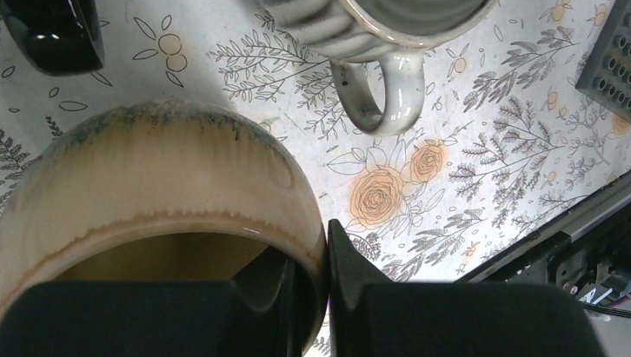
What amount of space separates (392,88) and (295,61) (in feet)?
0.226

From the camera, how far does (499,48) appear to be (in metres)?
0.240

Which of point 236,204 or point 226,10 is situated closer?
point 236,204

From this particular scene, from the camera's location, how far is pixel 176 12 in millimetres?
161

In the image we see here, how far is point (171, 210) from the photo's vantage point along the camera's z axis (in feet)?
0.276

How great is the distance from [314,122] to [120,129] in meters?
0.120

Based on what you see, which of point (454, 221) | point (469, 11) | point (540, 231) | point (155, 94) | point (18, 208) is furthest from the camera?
point (540, 231)

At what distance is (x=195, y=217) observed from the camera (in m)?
0.085

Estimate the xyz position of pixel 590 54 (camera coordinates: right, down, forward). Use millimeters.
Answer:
(210, -95, 278)

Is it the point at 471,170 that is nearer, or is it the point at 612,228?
the point at 471,170

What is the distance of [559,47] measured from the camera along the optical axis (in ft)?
0.862

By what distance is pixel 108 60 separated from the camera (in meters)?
0.157

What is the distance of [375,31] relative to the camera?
0.393 ft

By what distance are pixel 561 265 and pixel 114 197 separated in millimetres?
385

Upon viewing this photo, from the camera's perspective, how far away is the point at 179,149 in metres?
0.094

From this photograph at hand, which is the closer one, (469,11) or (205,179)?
(205,179)

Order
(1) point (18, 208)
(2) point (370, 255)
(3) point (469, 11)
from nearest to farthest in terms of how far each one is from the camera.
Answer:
(1) point (18, 208)
(3) point (469, 11)
(2) point (370, 255)

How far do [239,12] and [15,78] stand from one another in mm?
94

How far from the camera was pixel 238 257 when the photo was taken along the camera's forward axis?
143 mm

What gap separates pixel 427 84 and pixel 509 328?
213mm

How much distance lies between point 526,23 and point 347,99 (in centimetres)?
15.8

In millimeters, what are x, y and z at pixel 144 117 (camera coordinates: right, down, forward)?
(-46, -17, 101)

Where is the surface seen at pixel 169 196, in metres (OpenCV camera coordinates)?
(-0.033, 0.004, 0.086)
